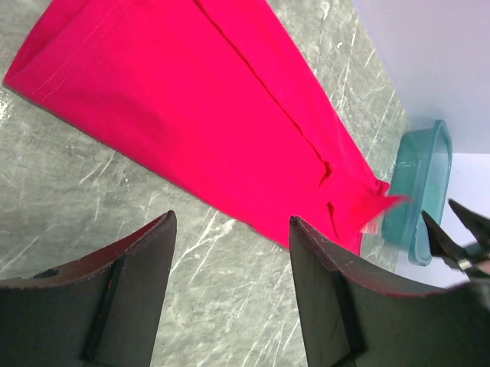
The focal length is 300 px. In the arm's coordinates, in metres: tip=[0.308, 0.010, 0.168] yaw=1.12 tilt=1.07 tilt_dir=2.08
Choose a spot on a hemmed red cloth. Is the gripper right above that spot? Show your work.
Hemmed red cloth: at (201, 89)
Where the gripper would land: (107, 194)
Gap right in the image ≈ 0.097 m
Gap up in the image ≈ 0.103 m
Image right, in the arm's axes = (cos(yaw), sin(yaw)) = (cos(1.12), sin(1.12)) = (0.436, 0.900)
Image up, in the arm's axes = (-sin(yaw), cos(yaw)) = (-0.900, 0.436)
Move = gap right × image right + gap up × image up = 0.097 × (0.436, 0.900) + 0.103 × (-0.900, 0.436) = (-0.050, 0.132) m
Target = tip + move = (0.308, 0.010) + (-0.050, 0.132) = (0.258, 0.142) m
Length of the move = √((-0.050)² + 0.132²) = 0.141 m
Lined up (within 0.02 m)? 0.141 ≥ 0.02, so no
